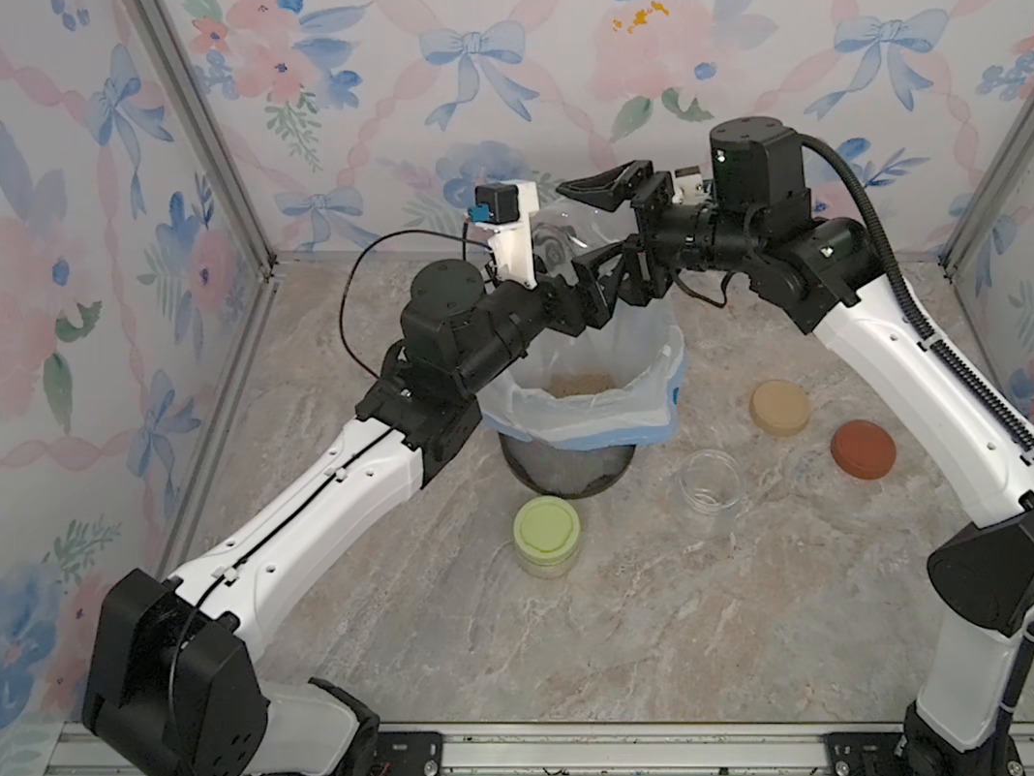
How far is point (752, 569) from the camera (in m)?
0.900
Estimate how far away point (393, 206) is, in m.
1.190
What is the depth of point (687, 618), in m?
0.859
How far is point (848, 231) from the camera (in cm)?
55.3
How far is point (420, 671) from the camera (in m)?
0.824
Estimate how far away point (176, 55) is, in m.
0.957
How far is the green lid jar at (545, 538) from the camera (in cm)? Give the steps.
Physical size ≈ 10.1 cm
Edge pixels: (545, 495), (545, 580)
Apparent size = 580 - 495 = 85 px
Focal length ≈ 720 px
Depth = focal length × physical size / apparent size = 720 × 10.1 / 85 = 85.6 cm
